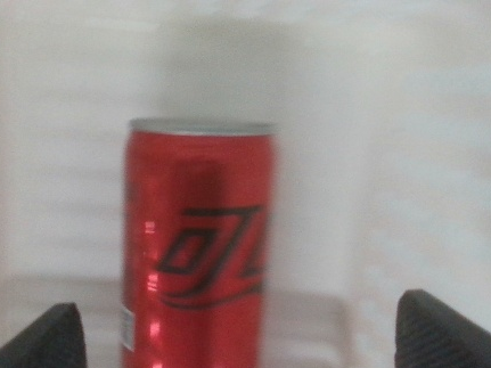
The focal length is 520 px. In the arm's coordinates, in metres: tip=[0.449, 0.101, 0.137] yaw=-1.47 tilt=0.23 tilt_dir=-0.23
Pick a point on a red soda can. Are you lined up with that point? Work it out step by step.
Red soda can: at (196, 274)
Where the gripper would land: (227, 267)
Gap right in the image ≈ -0.010 m
Gap up in the image ≈ -0.002 m
Image right, in the arm's axes = (cos(yaw), sin(yaw)) = (cos(-1.47), sin(-1.47)) = (0.101, -0.995)
Image up, in the arm's axes = (-sin(yaw), cos(yaw)) = (0.995, 0.101)
Move = gap right × image right + gap up × image up = -0.010 × (0.101, -0.995) + (-0.002) × (0.995, 0.101) = (-0.003, 0.010) m
New position = tip + move = (0.449, 0.101) + (-0.003, 0.010) = (0.446, 0.111) m
Length of the move = √((-0.003)² + 0.010²) = 0.010 m
Lined up (within 0.02 m)? 0.010 < 0.02, so yes
